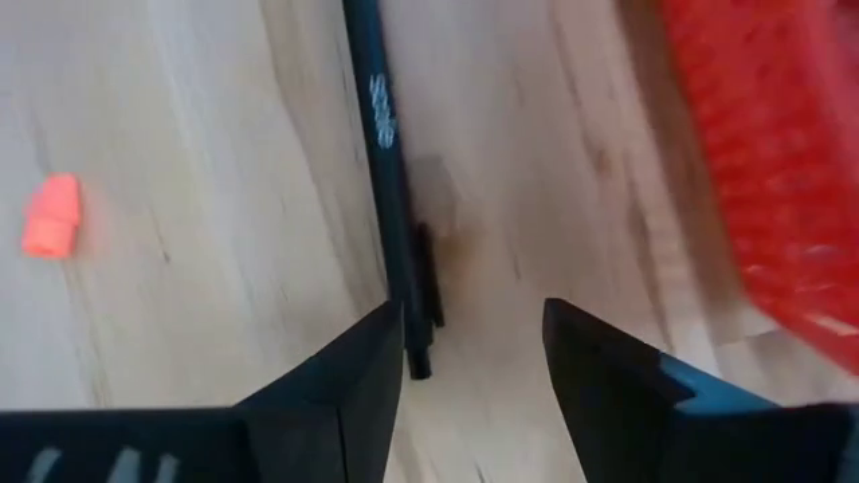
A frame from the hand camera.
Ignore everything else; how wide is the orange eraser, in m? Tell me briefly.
It's about 0.018 m across.
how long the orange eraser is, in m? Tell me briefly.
It measures roughly 0.026 m.
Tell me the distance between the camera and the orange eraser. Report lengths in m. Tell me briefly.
That's 0.130 m.
